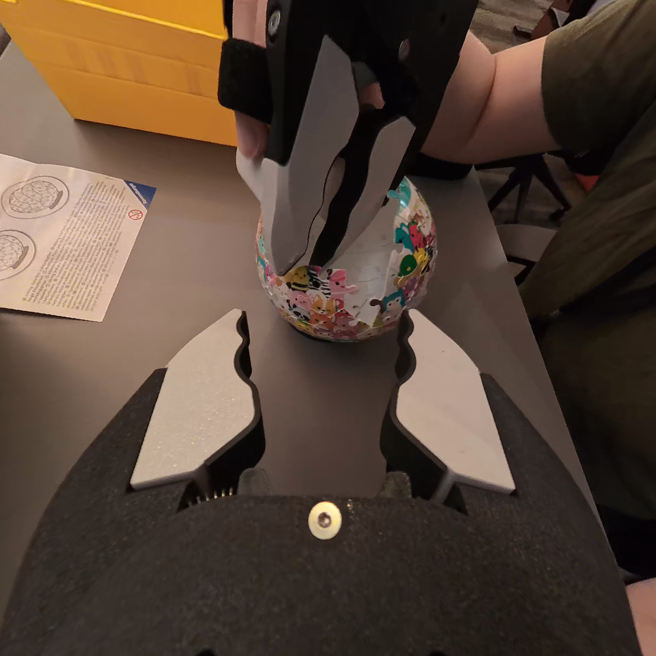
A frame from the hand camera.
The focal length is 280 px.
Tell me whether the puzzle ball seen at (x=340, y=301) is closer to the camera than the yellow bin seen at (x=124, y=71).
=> Yes.
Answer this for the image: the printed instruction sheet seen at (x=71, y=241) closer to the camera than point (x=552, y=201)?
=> Yes.
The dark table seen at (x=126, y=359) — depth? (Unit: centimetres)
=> 22 cm.
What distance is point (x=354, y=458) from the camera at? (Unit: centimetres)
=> 22 cm.
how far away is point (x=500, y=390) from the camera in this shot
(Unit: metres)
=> 0.08 m.
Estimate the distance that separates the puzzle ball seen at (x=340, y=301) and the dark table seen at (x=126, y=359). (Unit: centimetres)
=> 18 cm.
